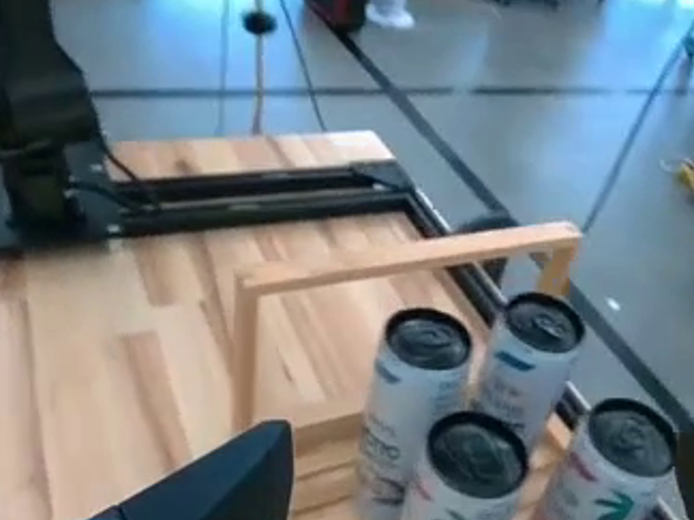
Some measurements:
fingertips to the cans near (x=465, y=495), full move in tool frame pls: right 0.8cm; down 13.7cm; forward 18.8cm
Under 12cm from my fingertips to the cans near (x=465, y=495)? no
